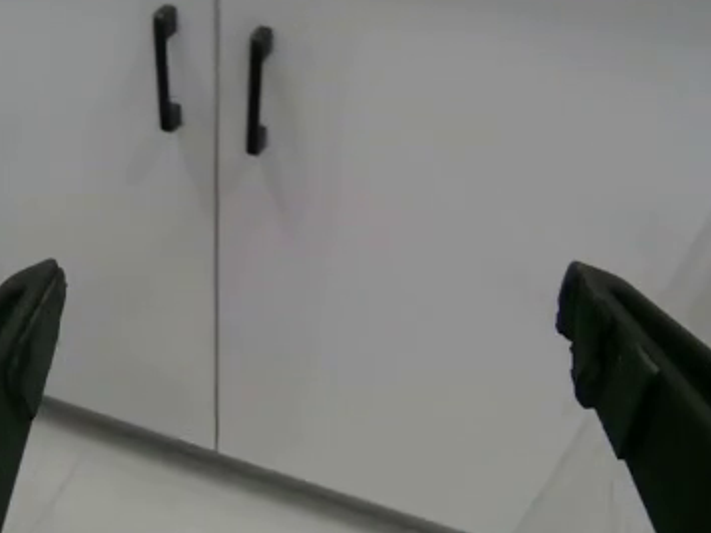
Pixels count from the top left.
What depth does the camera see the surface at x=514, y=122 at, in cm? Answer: I'd say 49 centimetres.
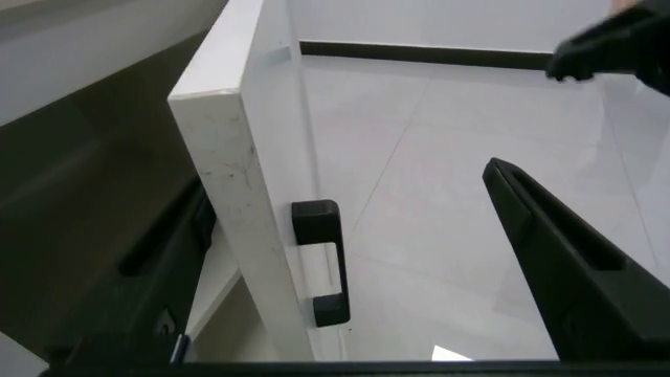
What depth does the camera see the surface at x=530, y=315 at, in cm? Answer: I'd say 71 centimetres.
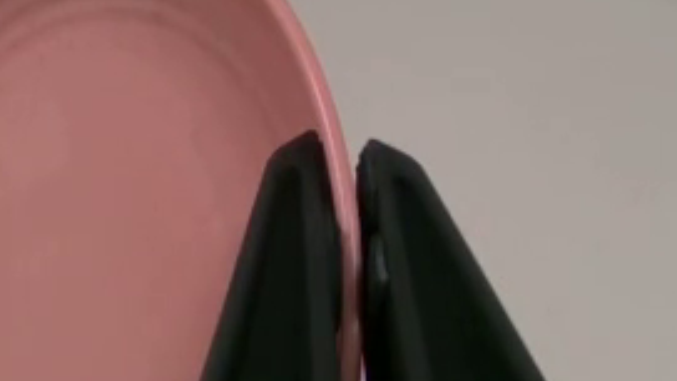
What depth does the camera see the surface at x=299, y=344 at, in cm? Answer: I'd say 8 centimetres.
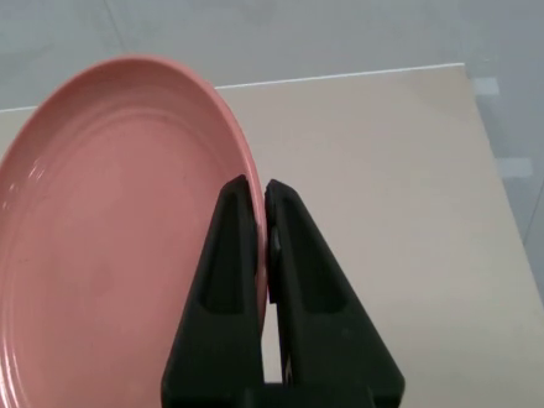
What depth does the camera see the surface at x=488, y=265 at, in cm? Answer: I'd say 39 centimetres.
